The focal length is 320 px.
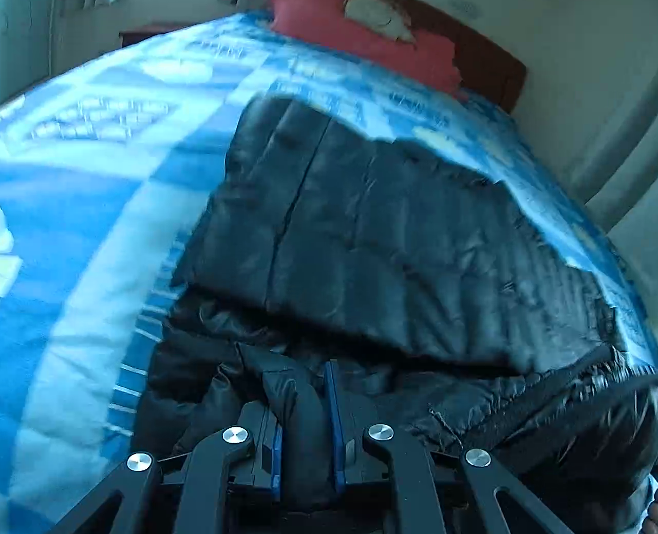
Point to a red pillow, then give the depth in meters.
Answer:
(356, 29), 0.967 meters

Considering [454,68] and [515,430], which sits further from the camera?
[454,68]

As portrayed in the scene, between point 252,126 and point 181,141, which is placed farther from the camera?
point 181,141

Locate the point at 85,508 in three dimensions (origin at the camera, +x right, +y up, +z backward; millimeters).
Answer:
(-52, -52, -37)

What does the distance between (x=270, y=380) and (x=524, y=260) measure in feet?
0.927

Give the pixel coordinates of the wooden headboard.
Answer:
(484, 50)

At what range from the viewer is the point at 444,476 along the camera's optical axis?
0.212 ft

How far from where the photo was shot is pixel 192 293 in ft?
0.441

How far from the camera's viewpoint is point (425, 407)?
0.490 feet

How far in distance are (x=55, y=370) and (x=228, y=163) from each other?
16.2cm

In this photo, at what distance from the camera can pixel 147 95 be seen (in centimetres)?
31.7

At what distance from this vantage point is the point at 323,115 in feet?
0.843

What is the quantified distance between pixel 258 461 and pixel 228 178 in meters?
0.160

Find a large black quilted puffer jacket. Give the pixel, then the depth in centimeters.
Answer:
(381, 239), 19.2 centimeters

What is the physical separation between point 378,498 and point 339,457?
0.63 inches

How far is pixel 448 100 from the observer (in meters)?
0.967

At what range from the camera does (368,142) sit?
10.49 inches

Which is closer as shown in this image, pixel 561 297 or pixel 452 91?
pixel 561 297

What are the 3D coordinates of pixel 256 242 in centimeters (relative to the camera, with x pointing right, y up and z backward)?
(-3.6, 1.2, -15.4)

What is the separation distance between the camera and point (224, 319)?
0.441 ft
